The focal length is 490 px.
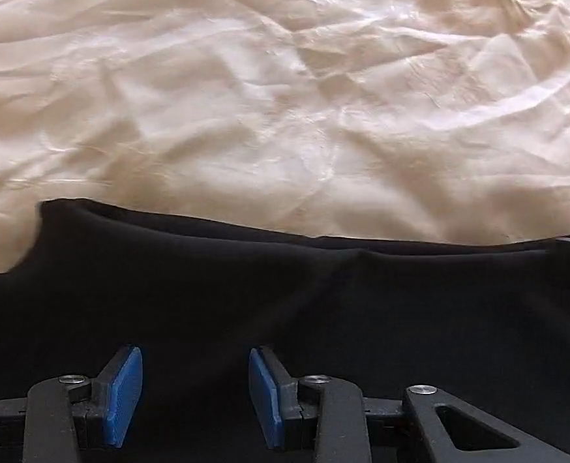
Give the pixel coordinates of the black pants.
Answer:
[266, 294]

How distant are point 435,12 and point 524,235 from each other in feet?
0.57

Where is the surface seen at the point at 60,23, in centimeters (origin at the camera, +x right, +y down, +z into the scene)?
(-13.9, -13.7, 26.8)

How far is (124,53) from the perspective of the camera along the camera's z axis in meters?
0.26

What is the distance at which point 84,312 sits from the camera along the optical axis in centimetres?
18.2

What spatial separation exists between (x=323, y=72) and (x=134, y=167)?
12.4 cm

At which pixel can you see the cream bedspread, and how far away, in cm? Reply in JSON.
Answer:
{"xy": [135, 40], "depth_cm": 26.5}

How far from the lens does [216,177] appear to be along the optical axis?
23.2 cm

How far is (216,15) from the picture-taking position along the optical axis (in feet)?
0.92

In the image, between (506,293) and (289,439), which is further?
(506,293)

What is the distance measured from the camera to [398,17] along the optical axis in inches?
12.05

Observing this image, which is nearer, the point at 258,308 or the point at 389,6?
the point at 258,308

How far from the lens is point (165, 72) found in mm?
256

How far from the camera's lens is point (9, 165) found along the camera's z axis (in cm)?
22.0

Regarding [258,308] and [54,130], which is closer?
[258,308]

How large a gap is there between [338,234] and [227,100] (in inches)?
3.69

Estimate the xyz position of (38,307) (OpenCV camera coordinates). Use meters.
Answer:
(-0.100, 0.031, 0.178)

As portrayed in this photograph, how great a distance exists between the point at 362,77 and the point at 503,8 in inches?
6.51

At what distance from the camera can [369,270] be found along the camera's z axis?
209mm
